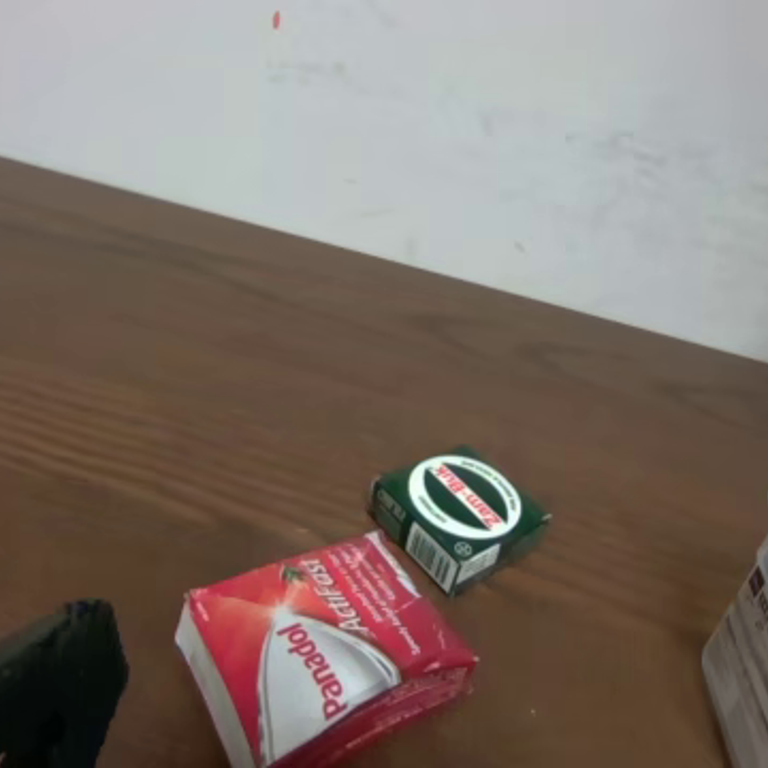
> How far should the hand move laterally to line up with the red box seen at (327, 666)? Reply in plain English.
0.036 m to the left to line up with the red box seen at (327, 666).
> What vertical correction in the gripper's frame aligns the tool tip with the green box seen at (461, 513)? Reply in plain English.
The up/down offset of the green box seen at (461, 513) from the tool axis, in gripper coordinates, is 0.124 m down.
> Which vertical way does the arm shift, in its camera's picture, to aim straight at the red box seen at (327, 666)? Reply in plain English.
Direction: down.
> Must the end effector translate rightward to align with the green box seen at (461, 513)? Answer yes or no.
yes
